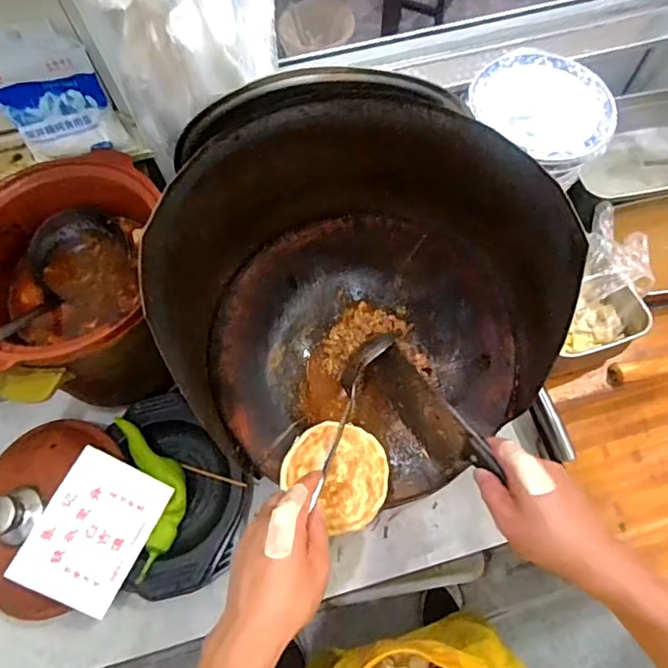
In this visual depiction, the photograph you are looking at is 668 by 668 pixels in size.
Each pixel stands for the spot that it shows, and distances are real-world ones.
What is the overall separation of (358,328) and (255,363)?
0.14 meters

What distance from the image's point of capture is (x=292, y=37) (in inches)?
73.51

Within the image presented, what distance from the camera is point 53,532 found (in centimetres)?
58.1

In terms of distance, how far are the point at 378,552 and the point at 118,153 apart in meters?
0.57

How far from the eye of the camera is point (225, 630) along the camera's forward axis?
1.278 ft

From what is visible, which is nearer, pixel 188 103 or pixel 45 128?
pixel 188 103

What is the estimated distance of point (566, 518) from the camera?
1.366 ft

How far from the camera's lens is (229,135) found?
0.54 m

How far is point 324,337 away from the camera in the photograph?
67.0 cm

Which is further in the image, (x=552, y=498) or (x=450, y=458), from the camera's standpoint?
(x=450, y=458)

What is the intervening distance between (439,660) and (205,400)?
1.332ft

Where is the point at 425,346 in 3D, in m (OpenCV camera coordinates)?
(0.114, 0.016, 0.643)

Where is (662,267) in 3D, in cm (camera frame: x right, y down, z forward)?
(48.2, -9.8, 75.0)

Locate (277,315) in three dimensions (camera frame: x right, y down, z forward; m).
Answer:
(-0.072, -0.024, 0.672)

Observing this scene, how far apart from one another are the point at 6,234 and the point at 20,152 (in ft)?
0.33

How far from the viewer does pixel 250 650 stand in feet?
1.25

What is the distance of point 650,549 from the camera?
0.60 m

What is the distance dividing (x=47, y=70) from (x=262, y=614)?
550mm

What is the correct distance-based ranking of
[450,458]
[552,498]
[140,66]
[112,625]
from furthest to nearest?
[112,625], [450,458], [140,66], [552,498]

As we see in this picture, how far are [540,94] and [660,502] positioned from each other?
52.7cm

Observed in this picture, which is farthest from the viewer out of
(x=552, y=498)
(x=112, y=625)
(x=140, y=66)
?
(x=112, y=625)

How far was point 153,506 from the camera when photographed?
2.009 feet

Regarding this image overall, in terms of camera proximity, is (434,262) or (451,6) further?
(451,6)
